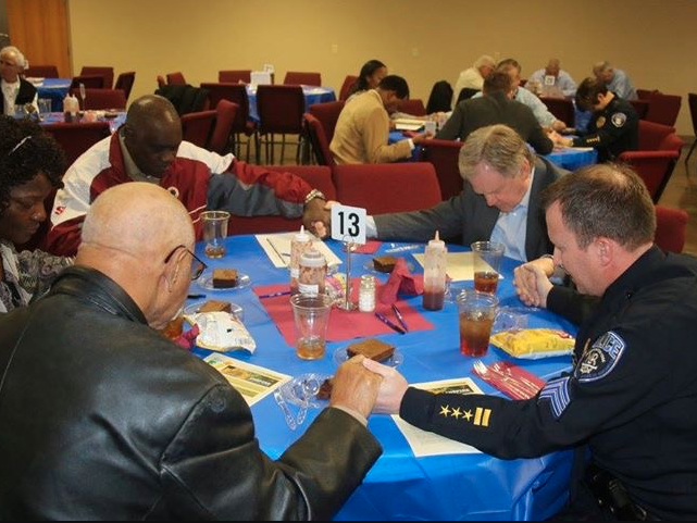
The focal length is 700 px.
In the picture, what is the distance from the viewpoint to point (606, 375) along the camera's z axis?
1.42 m

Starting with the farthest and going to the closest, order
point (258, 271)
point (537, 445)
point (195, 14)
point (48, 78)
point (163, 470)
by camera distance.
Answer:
point (195, 14) > point (48, 78) > point (258, 271) > point (537, 445) > point (163, 470)

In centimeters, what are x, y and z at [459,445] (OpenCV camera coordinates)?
(24, 39, 150)

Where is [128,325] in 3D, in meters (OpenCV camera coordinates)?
(-0.36, 0.10, 1.14)

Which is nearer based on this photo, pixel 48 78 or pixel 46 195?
pixel 46 195

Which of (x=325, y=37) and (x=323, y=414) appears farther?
(x=325, y=37)

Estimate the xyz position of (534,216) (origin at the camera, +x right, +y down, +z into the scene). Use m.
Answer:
(0.75, -0.18, 2.82)

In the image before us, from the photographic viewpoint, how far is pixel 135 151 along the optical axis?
113 inches

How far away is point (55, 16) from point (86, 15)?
50 centimetres

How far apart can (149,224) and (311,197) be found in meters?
1.82

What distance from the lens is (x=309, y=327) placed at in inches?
73.5

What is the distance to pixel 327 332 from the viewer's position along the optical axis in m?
2.02

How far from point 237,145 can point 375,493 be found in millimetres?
8684

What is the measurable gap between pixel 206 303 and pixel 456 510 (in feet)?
3.27

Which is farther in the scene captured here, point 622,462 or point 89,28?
point 89,28

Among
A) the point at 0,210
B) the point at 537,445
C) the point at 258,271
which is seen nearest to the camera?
the point at 537,445

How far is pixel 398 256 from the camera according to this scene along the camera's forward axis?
2.75m

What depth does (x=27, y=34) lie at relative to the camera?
36.2 ft

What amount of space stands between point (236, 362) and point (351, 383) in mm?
399

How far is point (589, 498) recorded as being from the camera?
5.66 feet

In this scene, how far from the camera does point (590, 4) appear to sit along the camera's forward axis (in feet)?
39.8

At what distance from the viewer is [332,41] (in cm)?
1187

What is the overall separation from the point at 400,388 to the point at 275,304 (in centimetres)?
73
